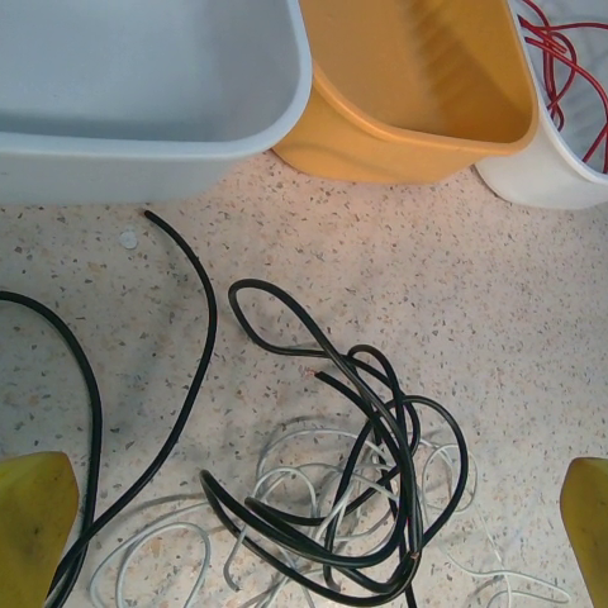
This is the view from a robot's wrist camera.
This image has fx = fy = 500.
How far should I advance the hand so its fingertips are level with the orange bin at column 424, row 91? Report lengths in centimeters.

Looking down the gripper's axis, the fingertips are behind the orange bin at column 424, row 91 by 28.4 centimeters.

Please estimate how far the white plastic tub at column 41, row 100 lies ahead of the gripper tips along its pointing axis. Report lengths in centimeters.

Moving straight along its axis, the tool tip reaches the level of the white plastic tub at column 41, row 100 after 14.1 centimeters.

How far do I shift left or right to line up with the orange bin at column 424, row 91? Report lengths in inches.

The TCP must translate sideways to align with the orange bin at column 424, row 91, by 2.7 inches right.

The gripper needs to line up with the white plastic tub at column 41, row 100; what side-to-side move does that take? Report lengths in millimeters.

Compared with the fingertips, the white plastic tub at column 41, row 100 sits off to the side by 112 millimeters left.

